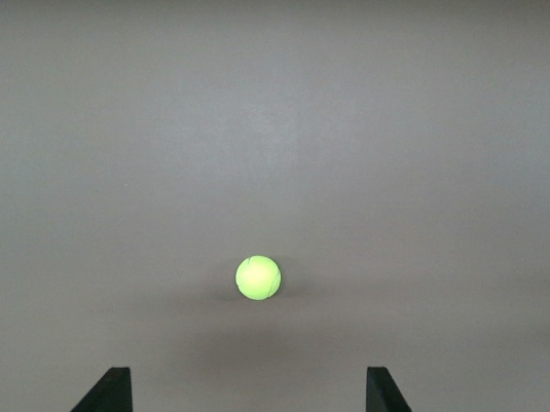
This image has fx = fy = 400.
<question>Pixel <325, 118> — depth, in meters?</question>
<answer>0.57 m.</answer>
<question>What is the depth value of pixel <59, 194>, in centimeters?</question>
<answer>58 cm.</answer>
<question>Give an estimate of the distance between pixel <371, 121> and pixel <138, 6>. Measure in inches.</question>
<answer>14 in.</answer>
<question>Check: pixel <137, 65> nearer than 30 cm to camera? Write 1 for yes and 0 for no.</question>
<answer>0</answer>
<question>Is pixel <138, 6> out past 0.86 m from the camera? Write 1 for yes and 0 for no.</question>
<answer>0</answer>
